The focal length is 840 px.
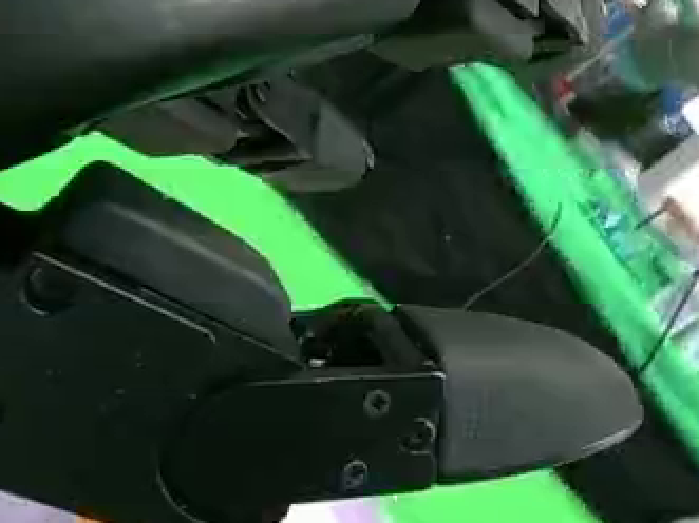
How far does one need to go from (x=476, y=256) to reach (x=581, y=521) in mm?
360

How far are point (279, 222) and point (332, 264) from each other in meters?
0.044

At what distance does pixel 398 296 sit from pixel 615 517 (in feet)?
1.223

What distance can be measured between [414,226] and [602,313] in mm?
219

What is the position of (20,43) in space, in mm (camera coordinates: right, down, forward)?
(-22, -15, 59)

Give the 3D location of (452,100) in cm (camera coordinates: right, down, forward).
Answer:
(10.2, -16.0, 81.1)

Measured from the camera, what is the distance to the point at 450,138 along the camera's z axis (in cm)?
82.7

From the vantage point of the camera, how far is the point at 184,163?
17.19 inches

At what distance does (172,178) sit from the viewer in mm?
413

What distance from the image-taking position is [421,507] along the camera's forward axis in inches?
15.90

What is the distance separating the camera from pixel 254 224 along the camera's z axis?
1.489 ft

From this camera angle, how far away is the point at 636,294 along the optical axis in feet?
2.923

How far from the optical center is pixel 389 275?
0.899 metres

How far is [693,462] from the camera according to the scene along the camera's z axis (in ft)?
2.965

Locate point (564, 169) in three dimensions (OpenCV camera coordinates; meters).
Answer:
(0.259, -0.111, 0.979)

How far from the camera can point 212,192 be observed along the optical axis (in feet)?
1.437
